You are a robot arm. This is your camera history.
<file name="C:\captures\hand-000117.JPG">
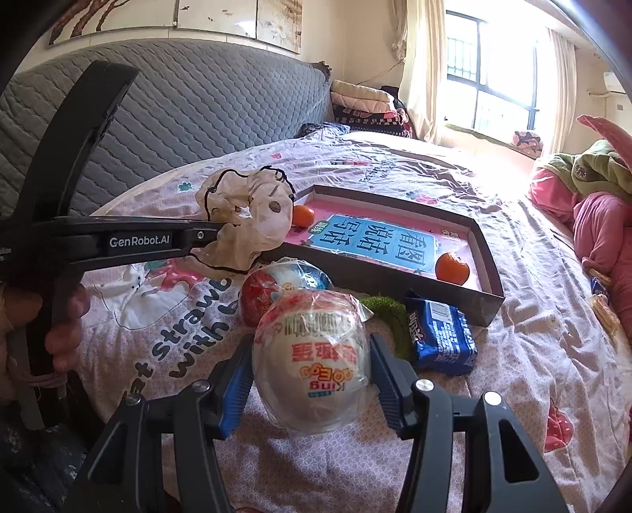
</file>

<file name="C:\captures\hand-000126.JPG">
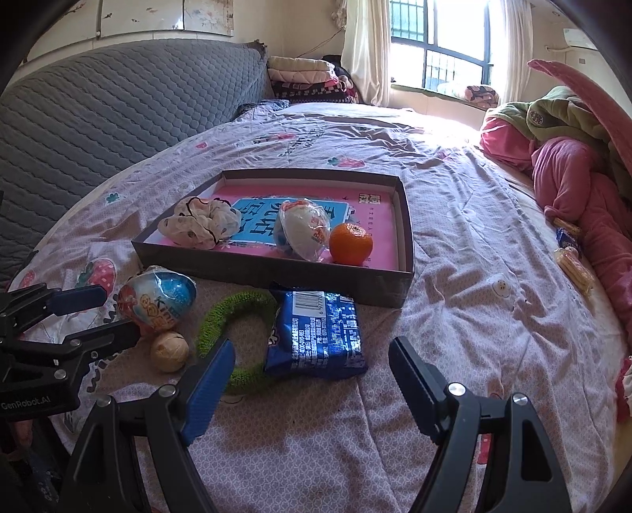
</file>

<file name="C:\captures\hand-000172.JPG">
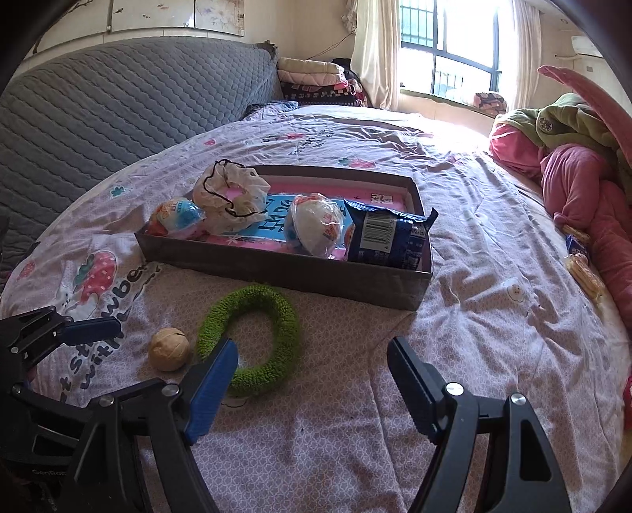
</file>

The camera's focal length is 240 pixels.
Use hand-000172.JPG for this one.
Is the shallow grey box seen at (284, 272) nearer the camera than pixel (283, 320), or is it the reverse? pixel (283, 320)
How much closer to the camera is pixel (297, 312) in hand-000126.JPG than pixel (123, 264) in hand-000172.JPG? 7.0 centimetres
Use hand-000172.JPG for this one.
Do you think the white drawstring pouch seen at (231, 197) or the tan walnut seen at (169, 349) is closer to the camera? the tan walnut
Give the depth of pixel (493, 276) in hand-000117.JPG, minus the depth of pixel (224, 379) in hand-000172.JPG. 12.5 centimetres
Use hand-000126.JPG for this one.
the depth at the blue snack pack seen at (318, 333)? 14.4 centimetres
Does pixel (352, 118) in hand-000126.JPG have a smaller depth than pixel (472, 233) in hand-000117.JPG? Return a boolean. false
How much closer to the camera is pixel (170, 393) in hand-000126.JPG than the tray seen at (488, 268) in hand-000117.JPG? 17.2 centimetres
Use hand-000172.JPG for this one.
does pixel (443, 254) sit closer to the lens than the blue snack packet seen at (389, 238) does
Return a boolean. false
